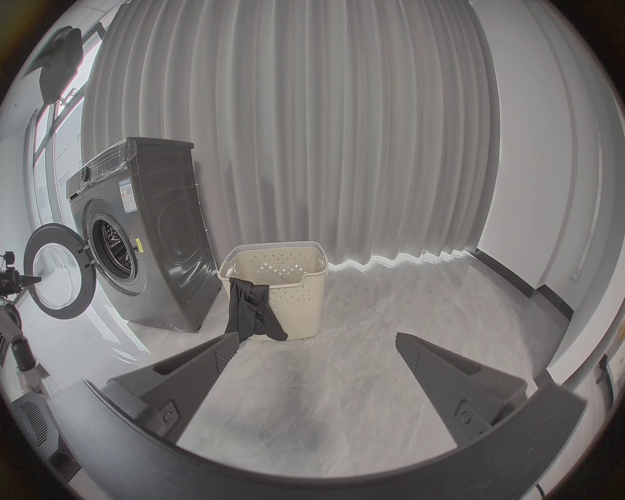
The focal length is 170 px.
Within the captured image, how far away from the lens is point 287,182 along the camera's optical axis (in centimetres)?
92.0

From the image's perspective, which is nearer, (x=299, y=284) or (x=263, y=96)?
(x=299, y=284)

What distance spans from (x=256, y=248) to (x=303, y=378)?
1.833 ft

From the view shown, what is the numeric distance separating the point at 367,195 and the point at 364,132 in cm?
38.0

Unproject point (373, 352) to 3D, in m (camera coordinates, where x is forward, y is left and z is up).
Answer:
(0.608, -0.250, -0.425)

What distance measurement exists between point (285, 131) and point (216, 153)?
1.394ft

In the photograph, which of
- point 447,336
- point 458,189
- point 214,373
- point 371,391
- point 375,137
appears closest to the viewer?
point 214,373

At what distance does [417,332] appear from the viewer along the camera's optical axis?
0.67 m

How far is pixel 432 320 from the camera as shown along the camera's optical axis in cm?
71.9

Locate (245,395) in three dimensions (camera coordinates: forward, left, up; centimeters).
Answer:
(45.1, 23.5, -51.2)

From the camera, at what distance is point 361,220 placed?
3.502 feet

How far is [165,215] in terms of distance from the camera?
19.96 inches

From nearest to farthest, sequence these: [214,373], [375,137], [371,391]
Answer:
[214,373]
[371,391]
[375,137]

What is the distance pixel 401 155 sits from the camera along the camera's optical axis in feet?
2.92

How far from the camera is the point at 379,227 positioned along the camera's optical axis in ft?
3.55

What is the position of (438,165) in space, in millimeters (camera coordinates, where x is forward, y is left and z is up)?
(896, -844, 560)

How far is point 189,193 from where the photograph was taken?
0.66m

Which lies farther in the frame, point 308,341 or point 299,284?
point 308,341

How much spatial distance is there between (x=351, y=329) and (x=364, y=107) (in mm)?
1176

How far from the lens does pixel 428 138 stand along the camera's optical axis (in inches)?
33.39

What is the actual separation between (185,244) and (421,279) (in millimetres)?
1392

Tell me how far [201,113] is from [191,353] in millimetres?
1143

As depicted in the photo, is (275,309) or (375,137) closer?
(275,309)
